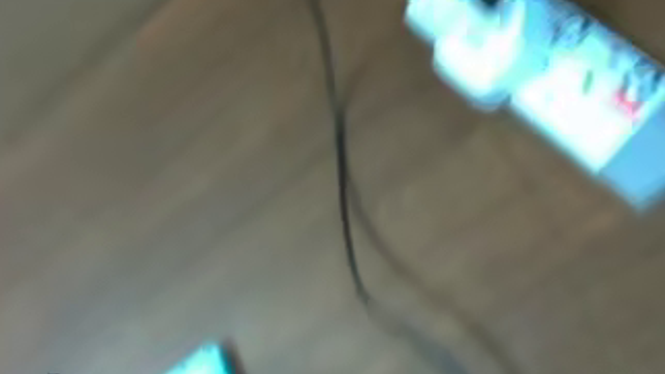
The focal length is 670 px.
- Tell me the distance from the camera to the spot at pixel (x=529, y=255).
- The range from the camera to the spot at pixel (x=529, y=255) is 0.394 m.
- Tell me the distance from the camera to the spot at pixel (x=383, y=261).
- The range from the camera to the spot at pixel (x=383, y=261) is 0.441 m.
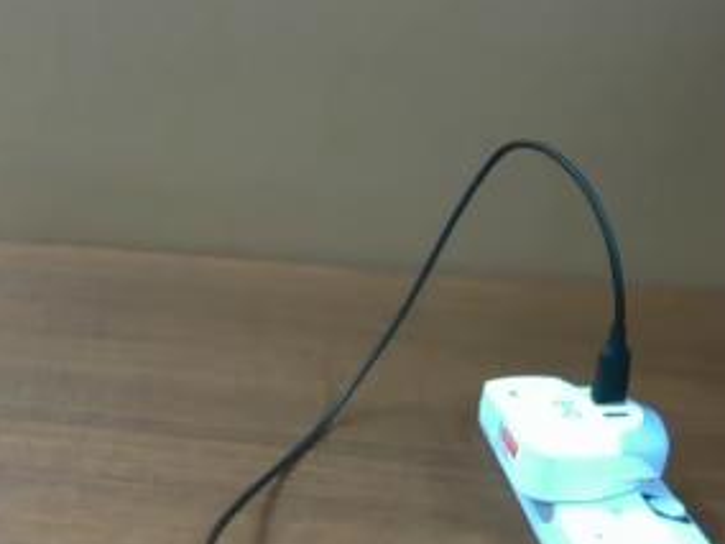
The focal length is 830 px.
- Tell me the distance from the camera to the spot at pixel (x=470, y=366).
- The range from the camera to the spot at pixel (x=470, y=366) is 0.518 m.
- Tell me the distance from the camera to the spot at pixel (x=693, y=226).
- The range from the camera to the spot at pixel (x=693, y=226) is 0.635 m.
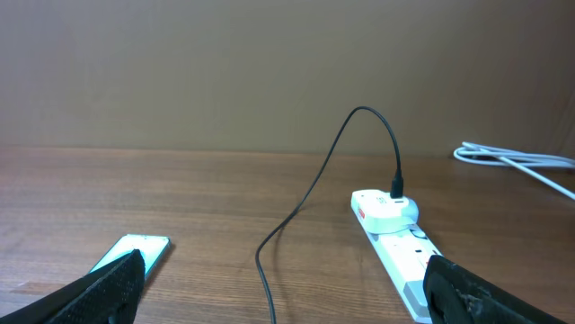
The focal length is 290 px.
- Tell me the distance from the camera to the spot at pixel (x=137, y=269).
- The range from the camera to the spot at pixel (x=137, y=269) is 0.091 m.
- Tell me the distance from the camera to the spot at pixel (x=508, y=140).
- The range from the camera to the spot at pixel (x=508, y=140) is 0.604 m.
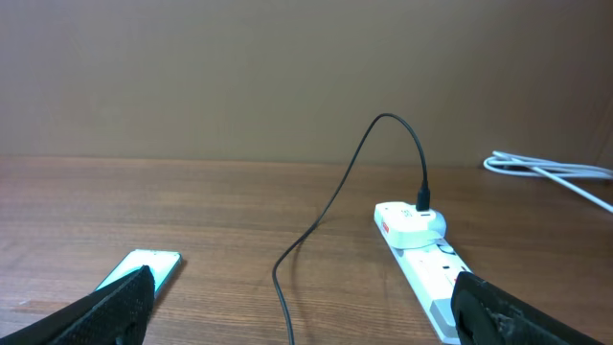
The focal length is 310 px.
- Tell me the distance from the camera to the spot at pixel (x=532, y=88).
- The range from the camera to the spot at pixel (x=532, y=88) is 0.556 m.
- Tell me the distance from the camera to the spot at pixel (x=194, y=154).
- The range from the camera to the spot at pixel (x=194, y=154) is 0.662 m.
